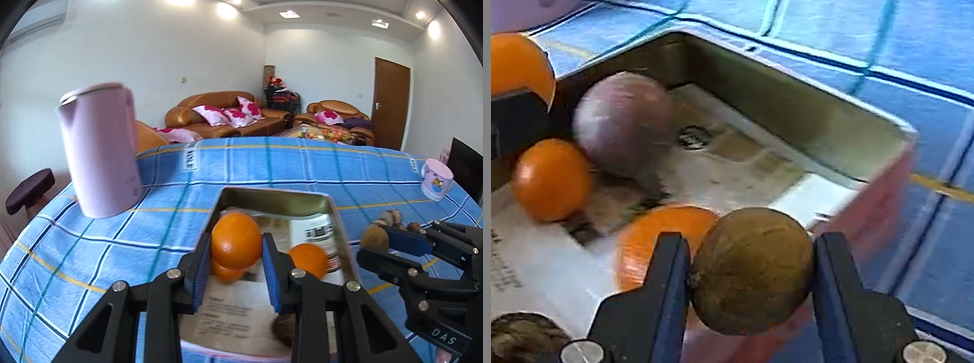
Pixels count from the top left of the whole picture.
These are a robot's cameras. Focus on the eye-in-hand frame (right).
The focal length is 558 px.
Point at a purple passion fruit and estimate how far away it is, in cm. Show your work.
Location: (622, 124)
Edge pixels: (599, 167), (651, 79)
Size in pixels = √((651 - 599)² + (167 - 79)²) = 102 px
Real size ≈ 4.5 cm
Depth = focal length × real size / size in pixels = 558 × 4.5 / 102 = 24.6 cm
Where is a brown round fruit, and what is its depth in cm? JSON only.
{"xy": [750, 271], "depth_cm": 10.9}
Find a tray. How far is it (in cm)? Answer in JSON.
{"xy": [866, 142], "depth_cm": 23.8}
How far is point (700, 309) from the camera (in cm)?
11.2
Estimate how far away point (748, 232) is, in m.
0.112
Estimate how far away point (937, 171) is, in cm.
26.7
